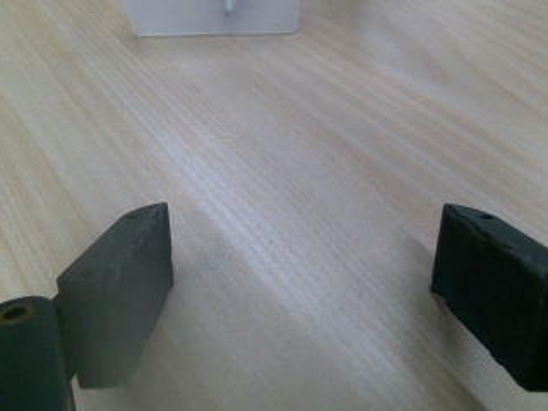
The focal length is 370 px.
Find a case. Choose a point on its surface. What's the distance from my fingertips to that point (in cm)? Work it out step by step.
Where the fingertips would meet: pixel (299, 226), depth ≈ 11.2 cm
Case: pixel (213, 17), depth ≈ 15.1 cm
Forward = object depth - fingertip depth = 15.1 - 11.2 = 3.9 cm
Right of the fingertips ≈ -3.2 cm
Down from the fingertips ≈ -8.3 cm
Distance = √(forward² + right² + down²) = √(3.9² + (-3.2)² + (-8.3)²) = 9.7 cm
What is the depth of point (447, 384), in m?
0.092
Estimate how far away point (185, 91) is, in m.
0.142
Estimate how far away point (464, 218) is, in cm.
7.9
